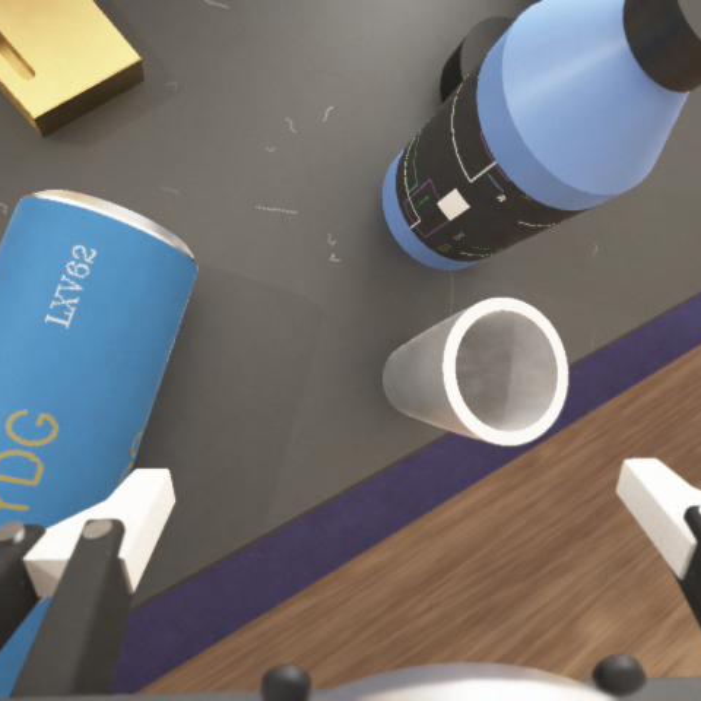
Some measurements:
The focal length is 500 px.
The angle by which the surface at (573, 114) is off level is 55°.
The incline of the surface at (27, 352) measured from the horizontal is 9°.
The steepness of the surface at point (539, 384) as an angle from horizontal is 86°.
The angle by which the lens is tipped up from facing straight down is 19°.
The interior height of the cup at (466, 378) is 6 cm.
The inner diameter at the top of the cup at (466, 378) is 4 cm.
